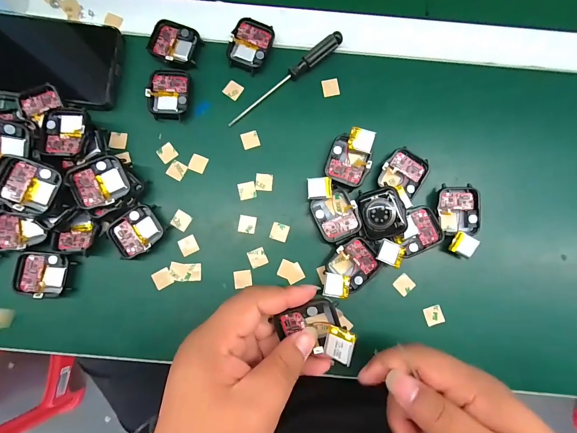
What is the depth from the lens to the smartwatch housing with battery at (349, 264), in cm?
25.5
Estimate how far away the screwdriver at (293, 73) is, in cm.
27.6
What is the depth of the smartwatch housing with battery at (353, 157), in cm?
26.6
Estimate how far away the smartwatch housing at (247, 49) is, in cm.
27.9
